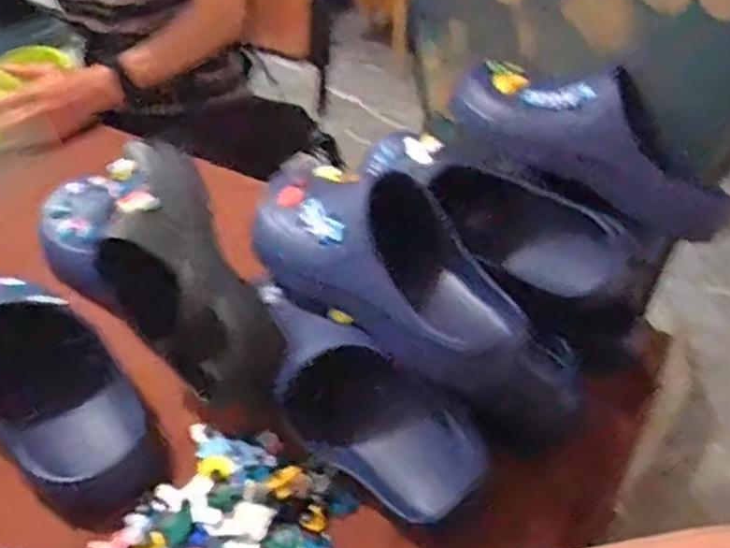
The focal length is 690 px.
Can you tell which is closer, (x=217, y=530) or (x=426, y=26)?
(x=217, y=530)

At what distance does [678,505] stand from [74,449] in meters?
1.070

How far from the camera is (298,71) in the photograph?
1406mm

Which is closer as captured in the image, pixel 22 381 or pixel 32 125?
pixel 22 381

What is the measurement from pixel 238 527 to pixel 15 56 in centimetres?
85.6

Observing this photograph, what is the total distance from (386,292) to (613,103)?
26.6 cm

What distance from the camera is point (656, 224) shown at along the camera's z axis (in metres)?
0.587

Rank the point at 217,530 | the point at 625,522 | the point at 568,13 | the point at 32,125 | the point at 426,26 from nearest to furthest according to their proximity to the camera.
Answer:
the point at 217,530 → the point at 568,13 → the point at 426,26 → the point at 32,125 → the point at 625,522

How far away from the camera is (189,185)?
63.8cm

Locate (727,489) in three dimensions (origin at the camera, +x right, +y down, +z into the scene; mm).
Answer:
(693, 413, 1272)

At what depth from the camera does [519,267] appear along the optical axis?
2.128 ft

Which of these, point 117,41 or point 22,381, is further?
point 117,41

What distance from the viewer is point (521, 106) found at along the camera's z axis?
0.632 metres

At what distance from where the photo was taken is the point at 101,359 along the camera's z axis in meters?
0.619

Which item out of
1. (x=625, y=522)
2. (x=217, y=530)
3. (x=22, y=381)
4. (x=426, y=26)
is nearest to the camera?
(x=217, y=530)

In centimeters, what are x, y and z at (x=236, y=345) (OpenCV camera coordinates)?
(-10.0, 5.7, 56.9)

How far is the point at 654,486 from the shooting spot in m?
1.235

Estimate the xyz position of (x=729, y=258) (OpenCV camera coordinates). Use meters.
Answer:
(0.870, -0.036, 1.574)

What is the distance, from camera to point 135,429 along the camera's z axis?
1.976ft

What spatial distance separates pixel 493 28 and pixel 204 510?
53.6 centimetres

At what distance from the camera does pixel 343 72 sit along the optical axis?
8.132 ft

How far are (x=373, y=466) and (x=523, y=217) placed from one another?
25.8 centimetres

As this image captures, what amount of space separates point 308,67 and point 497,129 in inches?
33.88
